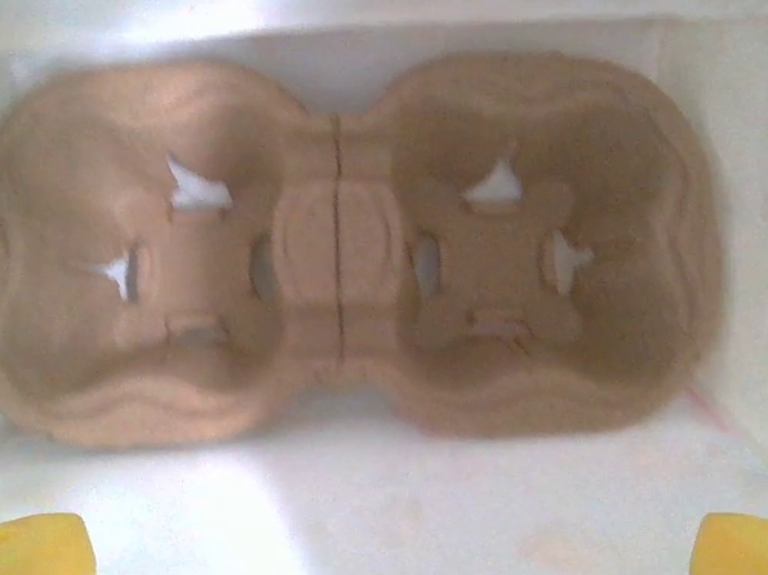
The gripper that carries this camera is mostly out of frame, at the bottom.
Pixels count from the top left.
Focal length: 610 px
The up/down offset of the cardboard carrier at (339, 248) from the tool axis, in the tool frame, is 0.1 cm up.
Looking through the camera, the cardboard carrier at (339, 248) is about 22.3 cm away.
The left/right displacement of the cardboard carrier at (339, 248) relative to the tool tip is 1.9 cm left.
